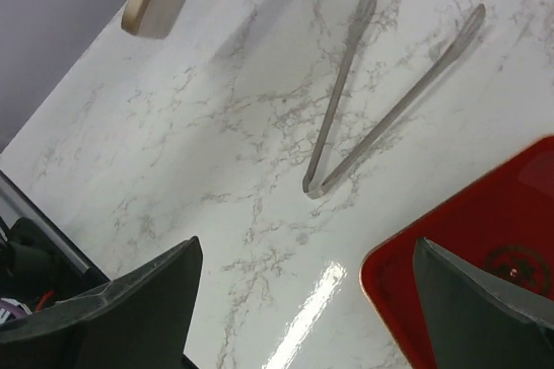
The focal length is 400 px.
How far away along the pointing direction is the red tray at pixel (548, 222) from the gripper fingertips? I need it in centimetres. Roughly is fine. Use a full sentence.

The forward offset of the red tray at pixel (548, 222) from the gripper's fingertips along the gripper's axis is 13 cm.

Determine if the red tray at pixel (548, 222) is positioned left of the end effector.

No.

